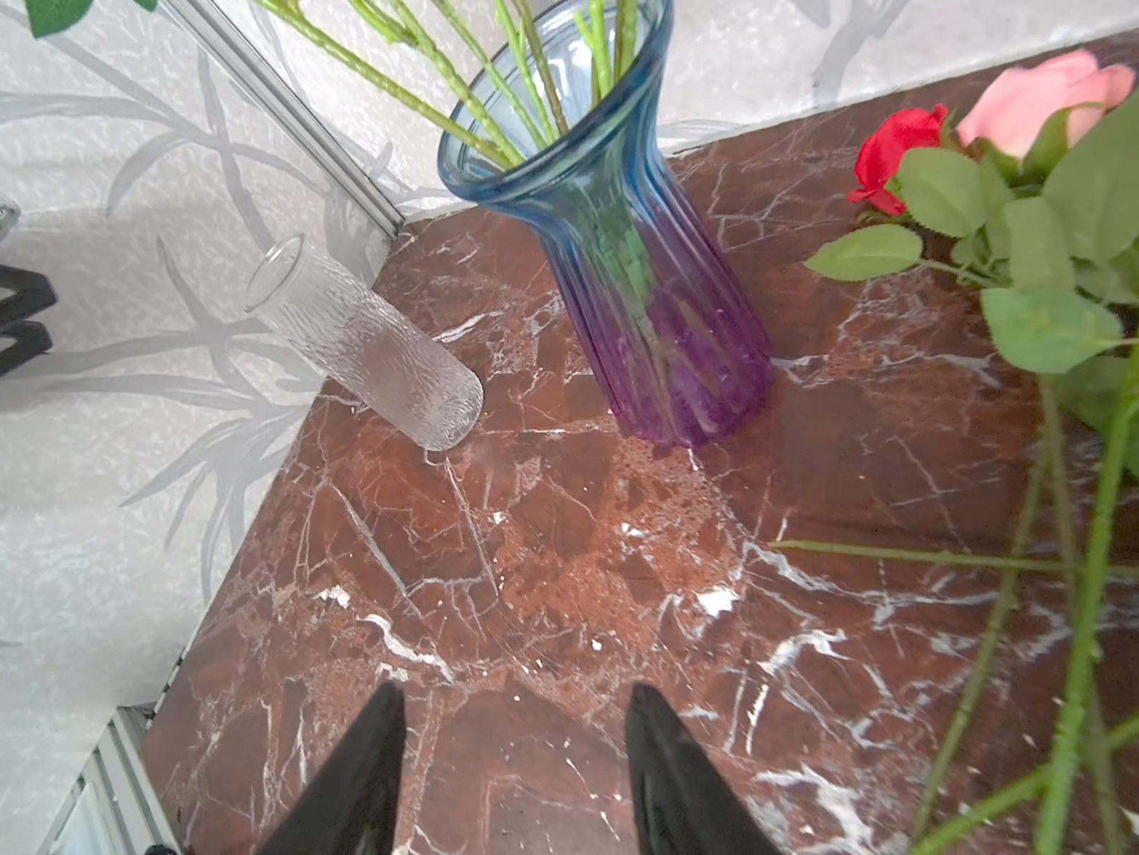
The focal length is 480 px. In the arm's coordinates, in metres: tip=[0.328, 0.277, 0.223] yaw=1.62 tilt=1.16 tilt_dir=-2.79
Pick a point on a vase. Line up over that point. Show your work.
Vase: pixel (641, 281)
Spot straight below the gripper: (746, 749)
Gap right in the image: about 0.029 m (as if seen from straight overhead; perspective puts the point's pixel left of the landing spot)
Gap up in the image: about 0.167 m
Image right, in the arm's axes = (cos(yaw), sin(yaw)) = (cos(1.62), sin(1.62)) = (-0.049, 0.999)
Image up, in the arm's axes = (-sin(yaw), cos(yaw)) = (-0.999, -0.049)
Move = gap right * image right + gap up * image up = 0.029 * (-0.049, 0.999) + 0.167 * (-0.999, -0.049) = (-0.168, 0.021) m
Target = tip + move = (0.328, 0.277) + (-0.168, 0.021) = (0.160, 0.298) m
Length of the move = sqrt((-0.168)^2 + 0.021^2) = 0.169 m
Lined up already (within 0.02 m)? 0.169 >= 0.02, so no
